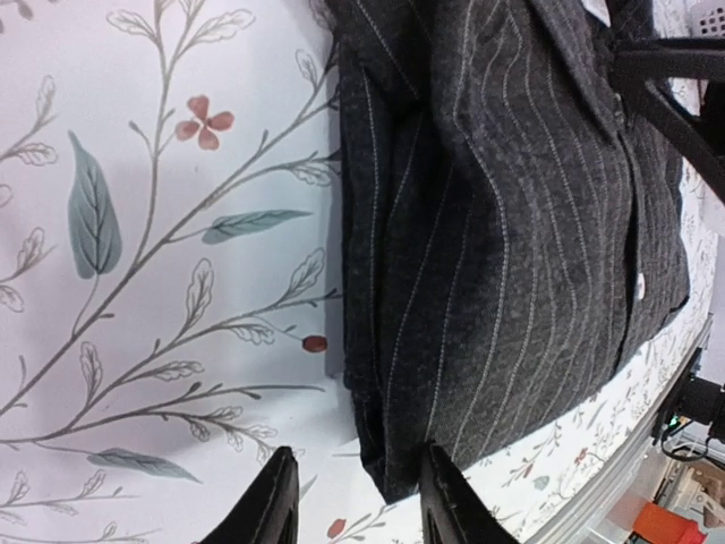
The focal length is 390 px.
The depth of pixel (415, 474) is 90mm.
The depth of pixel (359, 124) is 96mm.
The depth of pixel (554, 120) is 100mm.
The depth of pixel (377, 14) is 84mm.
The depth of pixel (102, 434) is 84mm.
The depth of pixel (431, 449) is 87mm.
